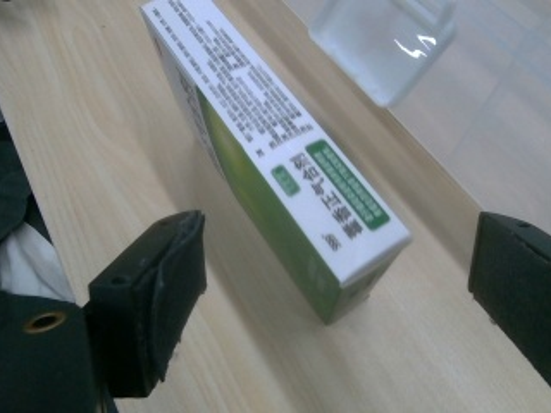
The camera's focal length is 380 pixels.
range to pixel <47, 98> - 10.3 inches
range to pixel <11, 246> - 11.3 inches
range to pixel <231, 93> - 5.3 inches
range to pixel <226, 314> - 7.7 inches
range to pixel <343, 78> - 10.2 inches
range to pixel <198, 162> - 9.2 inches
